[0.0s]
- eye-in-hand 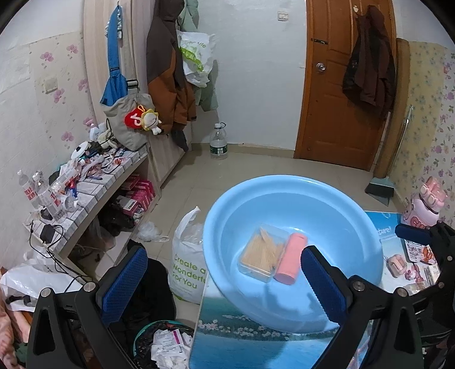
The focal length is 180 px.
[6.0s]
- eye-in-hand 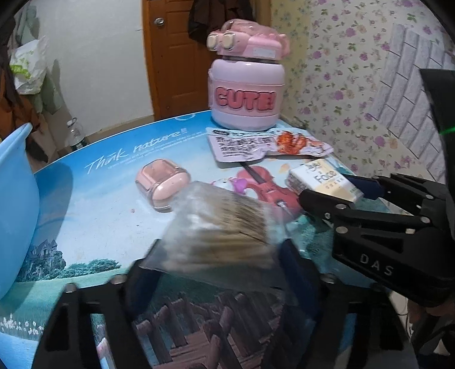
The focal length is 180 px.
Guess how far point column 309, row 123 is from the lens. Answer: 1.17 m.
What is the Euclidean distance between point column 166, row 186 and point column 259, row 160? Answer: 0.11 m.
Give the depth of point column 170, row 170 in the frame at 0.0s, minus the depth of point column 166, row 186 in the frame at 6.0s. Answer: 1.25 m.
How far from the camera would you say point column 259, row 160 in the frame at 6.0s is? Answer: 0.20 m.
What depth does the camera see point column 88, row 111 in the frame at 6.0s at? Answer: 1.09 m.
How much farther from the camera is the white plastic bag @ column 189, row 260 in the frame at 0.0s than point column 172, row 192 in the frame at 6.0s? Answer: 0.47 m.
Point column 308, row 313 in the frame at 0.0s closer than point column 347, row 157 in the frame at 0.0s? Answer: Yes.
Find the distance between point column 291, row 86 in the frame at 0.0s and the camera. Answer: 1.28 m.
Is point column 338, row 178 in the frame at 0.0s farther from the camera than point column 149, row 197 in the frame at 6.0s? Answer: Yes.
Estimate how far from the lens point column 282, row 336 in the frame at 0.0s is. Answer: 0.17 m.
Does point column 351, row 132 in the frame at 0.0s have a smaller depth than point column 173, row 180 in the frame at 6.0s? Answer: No.
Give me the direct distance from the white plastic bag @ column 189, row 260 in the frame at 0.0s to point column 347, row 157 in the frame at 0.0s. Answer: 1.69 m.
